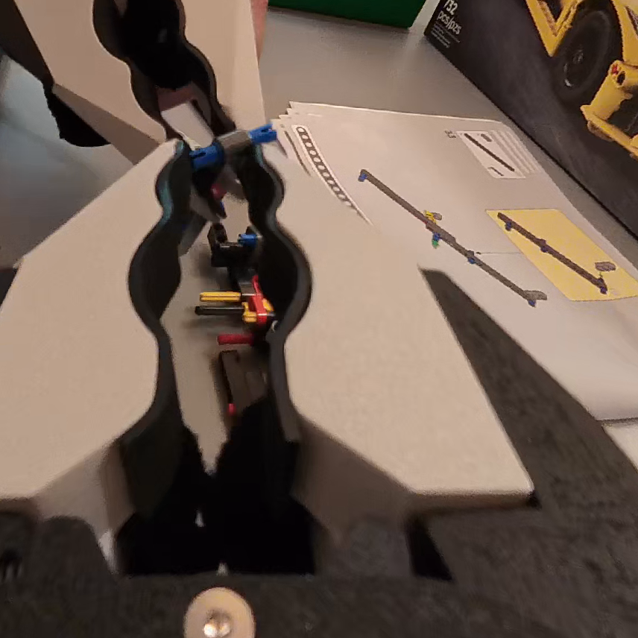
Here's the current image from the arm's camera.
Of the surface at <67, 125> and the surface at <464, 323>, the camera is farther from the surface at <67, 125>.
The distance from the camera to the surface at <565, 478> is 7.4cm.
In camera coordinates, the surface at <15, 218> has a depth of 28.1cm.
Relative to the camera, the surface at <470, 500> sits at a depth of 7.1cm.
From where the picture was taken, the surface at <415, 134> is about 45.2cm away.
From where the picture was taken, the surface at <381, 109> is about 46.0cm away.
